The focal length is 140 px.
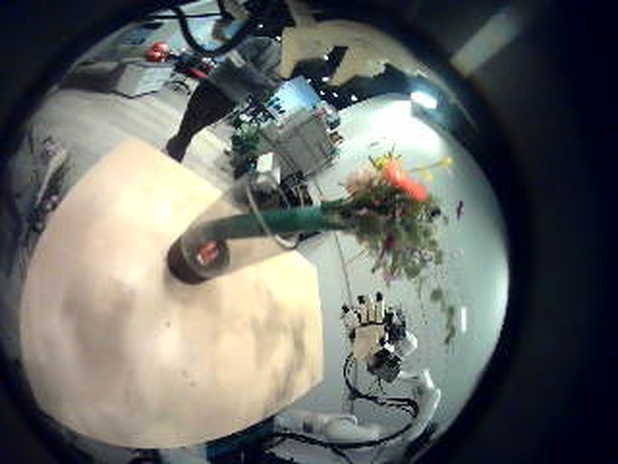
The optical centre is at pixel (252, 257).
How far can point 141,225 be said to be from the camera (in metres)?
0.266

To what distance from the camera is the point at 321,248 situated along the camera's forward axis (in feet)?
5.025

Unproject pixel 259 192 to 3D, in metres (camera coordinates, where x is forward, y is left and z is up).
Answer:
(0.214, -0.012, 0.101)

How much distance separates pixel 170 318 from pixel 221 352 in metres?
0.151

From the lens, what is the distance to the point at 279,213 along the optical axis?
19.6cm

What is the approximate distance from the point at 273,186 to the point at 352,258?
4.651 ft

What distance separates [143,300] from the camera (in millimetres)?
230

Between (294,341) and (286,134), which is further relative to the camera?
(286,134)

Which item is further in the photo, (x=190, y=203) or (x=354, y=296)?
(x=354, y=296)

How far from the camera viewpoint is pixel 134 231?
0.249 m

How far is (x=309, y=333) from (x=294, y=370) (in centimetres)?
23.7

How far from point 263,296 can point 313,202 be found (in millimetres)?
1651

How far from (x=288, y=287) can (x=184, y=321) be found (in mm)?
485

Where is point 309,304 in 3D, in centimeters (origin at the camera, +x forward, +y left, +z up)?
(77.6, -33.5, -27.4)

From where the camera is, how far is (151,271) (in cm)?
25.8

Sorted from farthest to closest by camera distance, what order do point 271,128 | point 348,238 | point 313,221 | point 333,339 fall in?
point 271,128, point 348,238, point 333,339, point 313,221

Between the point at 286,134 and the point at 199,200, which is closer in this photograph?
the point at 199,200

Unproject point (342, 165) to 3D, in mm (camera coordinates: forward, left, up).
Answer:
(1628, -1304, 1320)

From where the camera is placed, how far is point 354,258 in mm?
1226

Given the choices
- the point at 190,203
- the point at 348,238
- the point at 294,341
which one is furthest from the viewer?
the point at 348,238

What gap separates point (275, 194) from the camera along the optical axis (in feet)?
0.694

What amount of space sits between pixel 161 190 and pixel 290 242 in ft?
1.163

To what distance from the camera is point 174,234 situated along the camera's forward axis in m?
0.322
